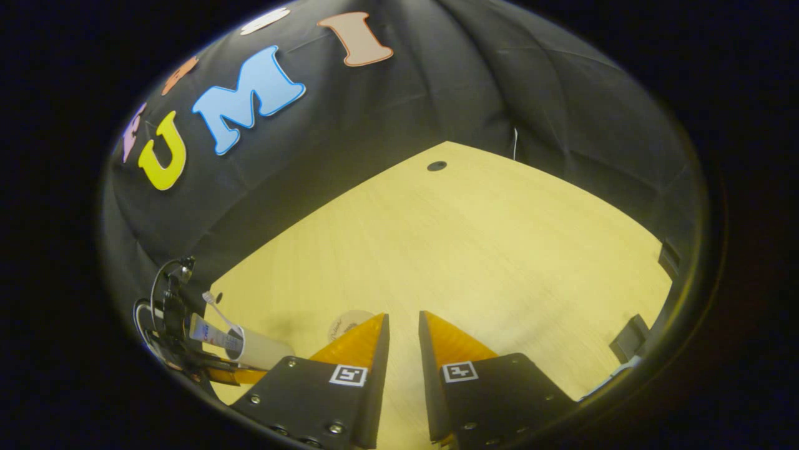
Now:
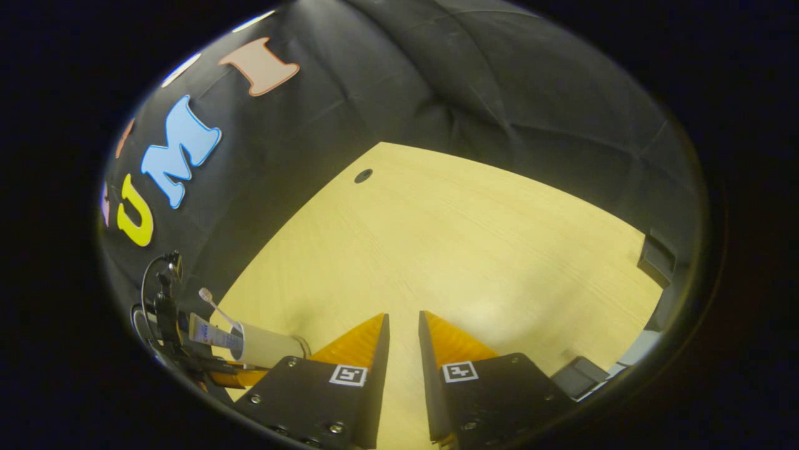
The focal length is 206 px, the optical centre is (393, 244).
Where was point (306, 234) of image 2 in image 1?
[372, 207]
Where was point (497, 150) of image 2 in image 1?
[550, 170]
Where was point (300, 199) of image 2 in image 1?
[361, 176]
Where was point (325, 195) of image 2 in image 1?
[392, 176]
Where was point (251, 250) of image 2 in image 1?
[292, 217]
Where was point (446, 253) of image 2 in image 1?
[533, 235]
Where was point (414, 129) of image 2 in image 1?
[480, 136]
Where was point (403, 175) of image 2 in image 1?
[482, 171]
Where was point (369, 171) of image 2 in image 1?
[443, 163]
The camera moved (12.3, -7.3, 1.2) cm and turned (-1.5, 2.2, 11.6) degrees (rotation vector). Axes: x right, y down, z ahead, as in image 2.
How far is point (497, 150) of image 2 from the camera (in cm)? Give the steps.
Match in image 1: (550, 170)
Lens distortion: too large to triangulate
Depth ≈ 47.7 cm
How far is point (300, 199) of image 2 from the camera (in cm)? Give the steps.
Match in image 1: (361, 176)
Lens distortion: too large to triangulate
Depth ≈ 60.0 cm
